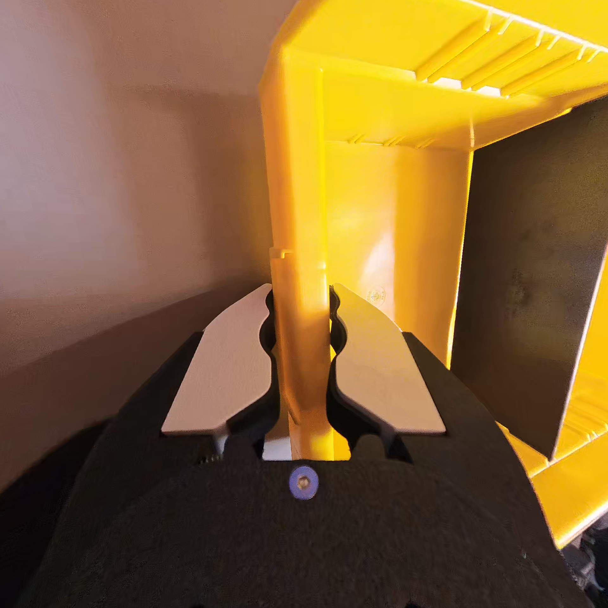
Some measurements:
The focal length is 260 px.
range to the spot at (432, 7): 2.8 inches
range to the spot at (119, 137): 4.2 inches
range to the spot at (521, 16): 3.0 inches
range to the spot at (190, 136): 4.6 inches
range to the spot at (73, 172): 4.1 inches
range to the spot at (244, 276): 5.5 inches
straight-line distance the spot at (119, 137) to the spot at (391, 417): 5.7 inches
